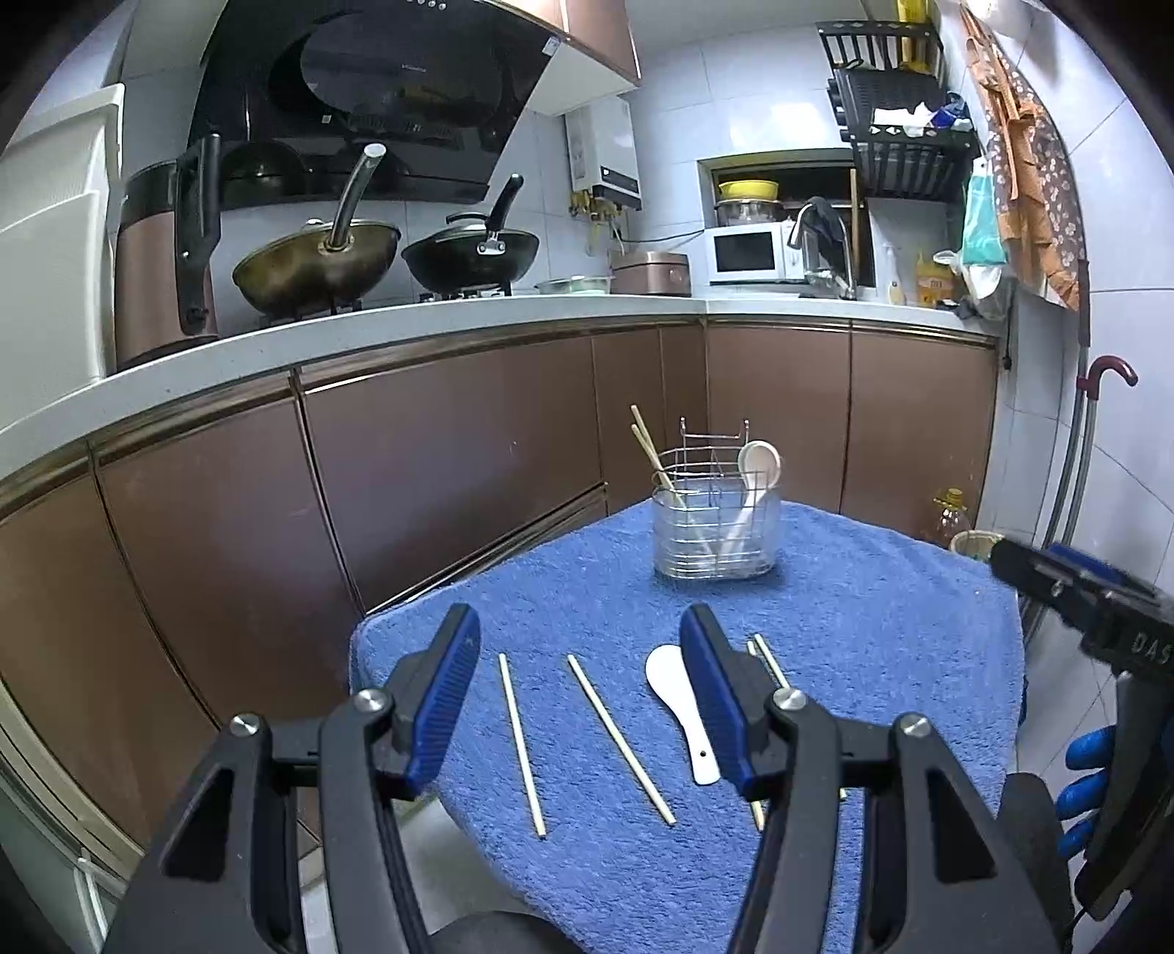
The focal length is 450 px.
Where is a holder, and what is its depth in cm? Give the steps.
Pixel: (716, 525)
Endpoints: (652, 498), (778, 498)
Apparent span = 778 − 652 = 126 px
True span ≈ 13.8 cm
Distance = focal length × true span / apparent span = 450 × 13.8 / 126 = 49.3 cm
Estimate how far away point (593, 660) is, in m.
0.388
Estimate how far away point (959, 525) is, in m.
0.848
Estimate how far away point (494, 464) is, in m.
0.684
